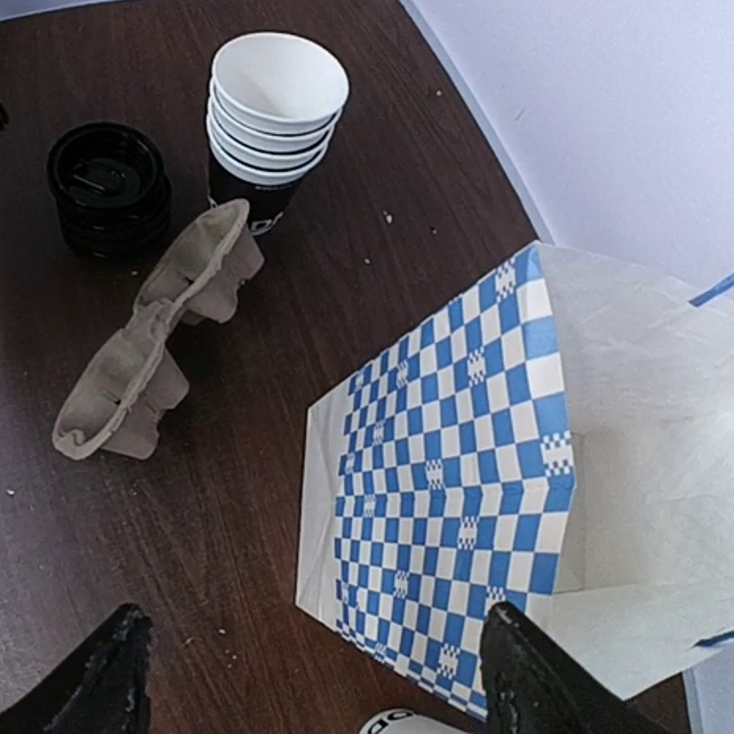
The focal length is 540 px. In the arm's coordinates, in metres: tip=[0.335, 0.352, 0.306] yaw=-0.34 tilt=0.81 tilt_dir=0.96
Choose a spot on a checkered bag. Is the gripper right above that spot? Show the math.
Checkered bag: pixel (518, 456)
Going straight down, the gripper lands at: (205, 569)
Error right in the picture ≈ 0.076 m
Error up in the picture ≈ 0.042 m
Picture right, in the arm's axes = (cos(yaw), sin(yaw)) = (cos(-0.34), sin(-0.34)) = (0.943, -0.333)
Picture up, in the arm's axes = (-sin(yaw), cos(yaw)) = (0.333, 0.943)
Move = error right · picture right + error up · picture up = 0.076 · (0.943, -0.333) + 0.042 · (0.333, 0.943) = (0.086, 0.014) m
Goal = tip + move = (0.335, 0.352) + (0.086, 0.014) = (0.421, 0.366) m
Distance to move = √(0.086² + 0.014²) = 0.087 m
Lined up (within 0.02 m)? 0.087 ≥ 0.02, so no
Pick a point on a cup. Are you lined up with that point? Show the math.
Cup: pixel (277, 82)
Going straight down, the gripper lands at: (205, 569)
Error right in the picture ≈ 0.017 m
Error up in the picture ≈ 0.288 m
Picture right, in the arm's axes = (cos(yaw), sin(yaw)) = (cos(-0.34), sin(-0.34)) = (0.943, -0.333)
Picture up, in the arm's axes = (-sin(yaw), cos(yaw)) = (0.333, 0.943)
Move = error right · picture right + error up · picture up = 0.017 · (0.943, -0.333) + 0.288 · (0.333, 0.943) = (0.112, 0.266) m
Goal = tip + move = (0.335, 0.352) + (0.112, 0.266) = (0.447, 0.618) m
Distance to move = √(0.112² + 0.266²) = 0.289 m
Lined up (within 0.02 m)? 0.289 ≥ 0.02, so no
